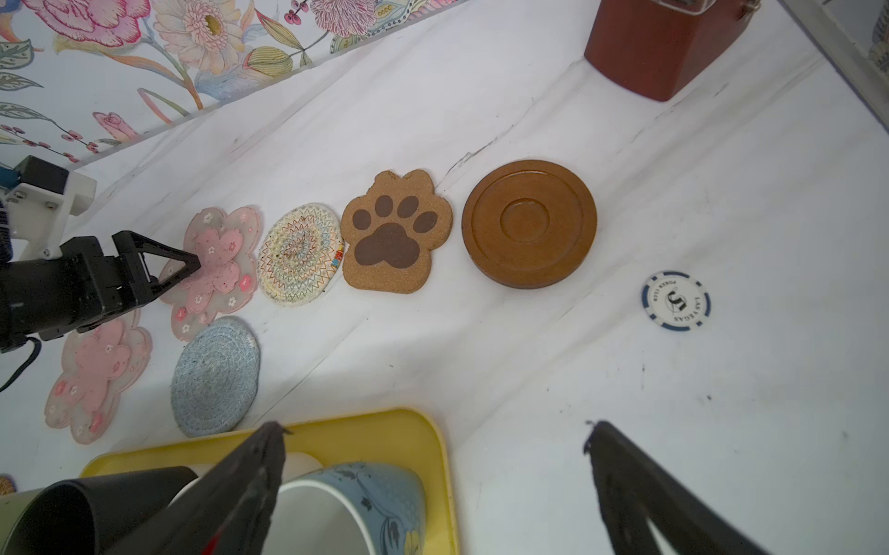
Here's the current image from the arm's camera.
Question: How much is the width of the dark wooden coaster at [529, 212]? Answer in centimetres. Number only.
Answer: 10.8

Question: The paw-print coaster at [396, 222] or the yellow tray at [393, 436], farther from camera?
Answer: paw-print coaster

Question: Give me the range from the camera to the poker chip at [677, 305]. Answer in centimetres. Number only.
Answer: 21.8

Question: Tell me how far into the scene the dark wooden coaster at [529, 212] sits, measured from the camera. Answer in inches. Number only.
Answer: 10.5

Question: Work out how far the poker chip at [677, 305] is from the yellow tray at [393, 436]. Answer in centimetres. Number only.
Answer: 22.6

